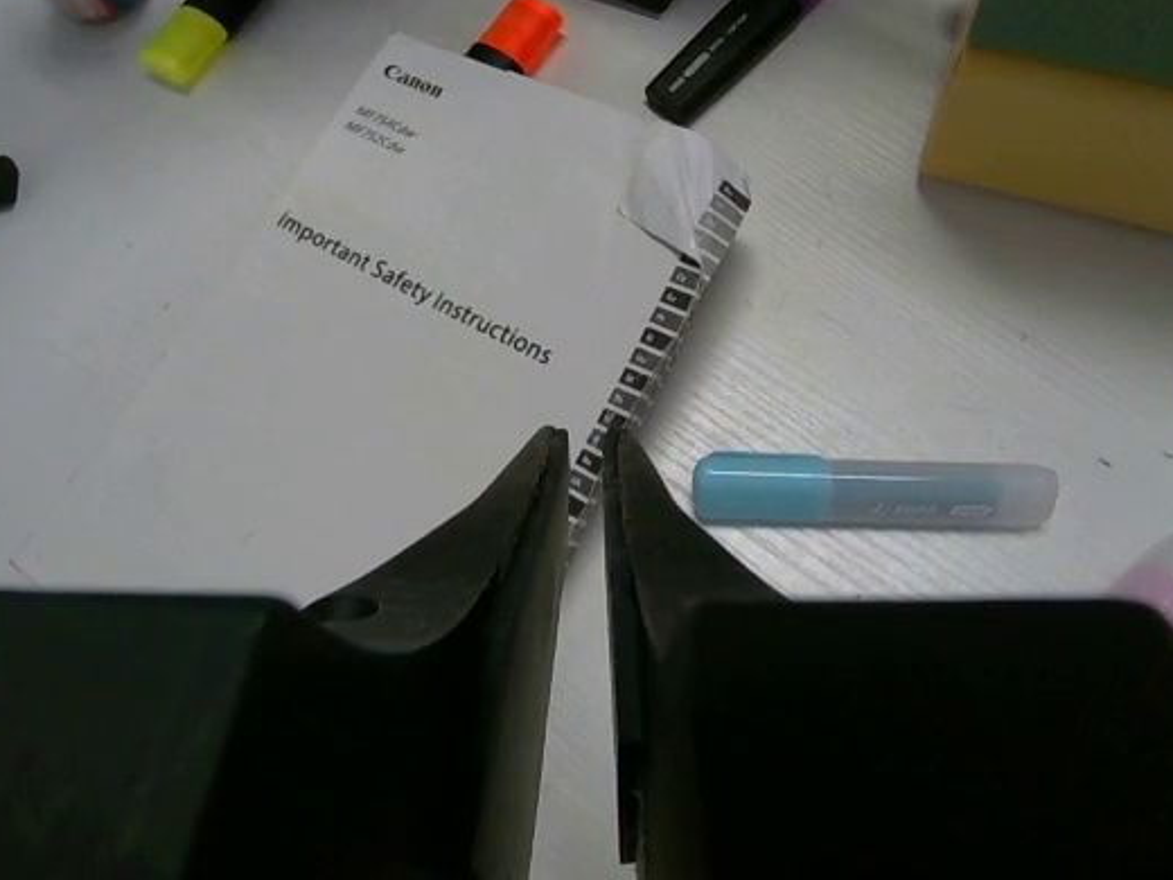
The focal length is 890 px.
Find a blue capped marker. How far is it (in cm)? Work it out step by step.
Location: (871, 490)
Edges: (874, 529), (875, 461)
Size in pixels = √((875 - 874)² + (529 - 461)²) = 68 px
Physical size ≈ 2.3 cm
Distance = focal length × physical size / size in pixels = 890 × 2.3 / 68 = 30.1 cm
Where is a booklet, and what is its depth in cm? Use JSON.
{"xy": [420, 339], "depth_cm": 32.5}
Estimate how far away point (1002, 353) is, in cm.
32.1
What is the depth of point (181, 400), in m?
0.336
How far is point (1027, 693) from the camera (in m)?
0.032
